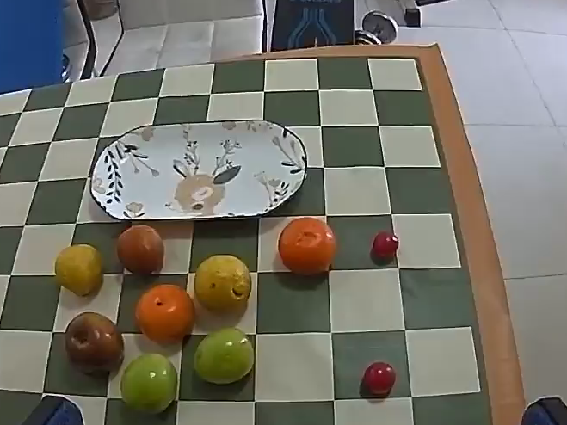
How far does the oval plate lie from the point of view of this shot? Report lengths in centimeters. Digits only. 66.7
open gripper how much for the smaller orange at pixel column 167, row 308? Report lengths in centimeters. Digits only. 6.1
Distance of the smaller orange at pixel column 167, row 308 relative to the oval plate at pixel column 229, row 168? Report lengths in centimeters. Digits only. 22.1
